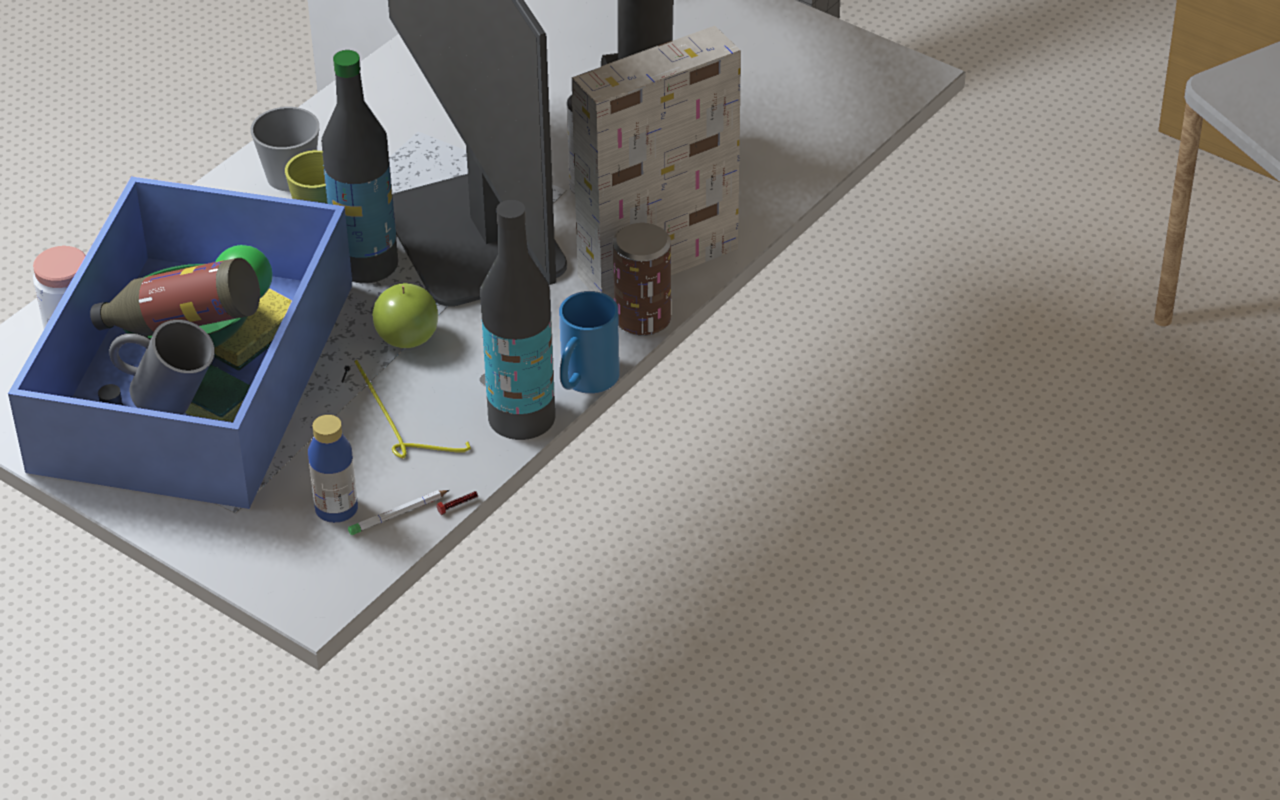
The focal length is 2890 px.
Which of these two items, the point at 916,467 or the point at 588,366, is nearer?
the point at 588,366

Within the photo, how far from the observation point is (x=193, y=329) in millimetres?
3163

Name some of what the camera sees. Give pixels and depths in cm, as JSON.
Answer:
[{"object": "pencil", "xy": [396, 511], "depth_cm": 312.8}, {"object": "mug", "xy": [167, 366], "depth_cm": 311.5}]

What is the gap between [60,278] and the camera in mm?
3269

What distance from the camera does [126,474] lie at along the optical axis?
315.0cm

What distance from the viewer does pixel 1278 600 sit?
4.119 metres

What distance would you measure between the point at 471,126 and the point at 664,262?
0.903ft

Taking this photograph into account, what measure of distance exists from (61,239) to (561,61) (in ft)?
4.330

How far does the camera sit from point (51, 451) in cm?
315.3

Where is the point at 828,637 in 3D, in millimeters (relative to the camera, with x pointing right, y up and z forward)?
(266, -335, 4076)

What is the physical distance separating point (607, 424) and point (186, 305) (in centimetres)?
132.5

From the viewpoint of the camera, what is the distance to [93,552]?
4213 millimetres

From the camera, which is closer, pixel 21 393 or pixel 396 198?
pixel 21 393

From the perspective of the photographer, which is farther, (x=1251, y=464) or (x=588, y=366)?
(x=1251, y=464)

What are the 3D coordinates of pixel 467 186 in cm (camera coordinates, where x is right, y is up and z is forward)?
(-21.1, 26.1, 353.0)

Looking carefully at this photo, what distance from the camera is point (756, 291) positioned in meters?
4.620

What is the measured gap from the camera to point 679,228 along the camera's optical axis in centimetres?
337.9

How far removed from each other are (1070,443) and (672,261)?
1153 millimetres
